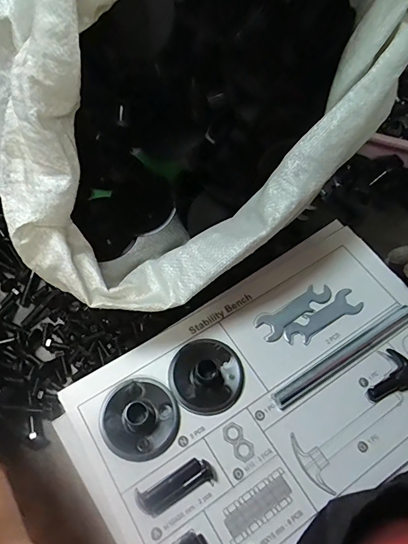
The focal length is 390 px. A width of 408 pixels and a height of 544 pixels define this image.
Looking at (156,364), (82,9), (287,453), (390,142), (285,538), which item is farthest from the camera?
(390,142)

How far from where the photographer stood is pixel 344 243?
1.501 feet

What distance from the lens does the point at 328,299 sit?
423mm

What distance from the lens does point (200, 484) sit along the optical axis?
335 millimetres

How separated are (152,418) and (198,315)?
0.115m

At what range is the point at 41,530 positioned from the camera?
0.340m

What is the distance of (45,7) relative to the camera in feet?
0.824

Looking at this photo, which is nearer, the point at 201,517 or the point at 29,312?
the point at 201,517

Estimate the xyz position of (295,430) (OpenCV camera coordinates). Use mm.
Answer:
(86, 149, 360)

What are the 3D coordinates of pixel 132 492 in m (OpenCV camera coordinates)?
(-0.062, 0.191, 0.330)

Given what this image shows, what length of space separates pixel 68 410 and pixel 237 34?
0.382 meters

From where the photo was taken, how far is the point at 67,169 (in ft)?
0.980

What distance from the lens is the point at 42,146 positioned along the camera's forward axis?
28.5cm

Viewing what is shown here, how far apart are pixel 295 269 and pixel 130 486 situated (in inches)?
10.94

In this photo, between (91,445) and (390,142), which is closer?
(91,445)

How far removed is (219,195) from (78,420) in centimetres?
25.8

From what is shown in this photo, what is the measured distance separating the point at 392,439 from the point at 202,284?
0.230 m

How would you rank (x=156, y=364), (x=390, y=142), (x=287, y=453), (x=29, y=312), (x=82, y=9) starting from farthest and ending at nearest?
(x=390, y=142)
(x=29, y=312)
(x=156, y=364)
(x=287, y=453)
(x=82, y=9)

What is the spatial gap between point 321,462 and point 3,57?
1.405ft

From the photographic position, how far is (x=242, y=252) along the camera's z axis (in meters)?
0.344

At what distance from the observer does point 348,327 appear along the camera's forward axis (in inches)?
16.10

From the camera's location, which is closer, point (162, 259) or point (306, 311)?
point (162, 259)

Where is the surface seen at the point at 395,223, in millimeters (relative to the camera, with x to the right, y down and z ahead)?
(246, -62, 501)
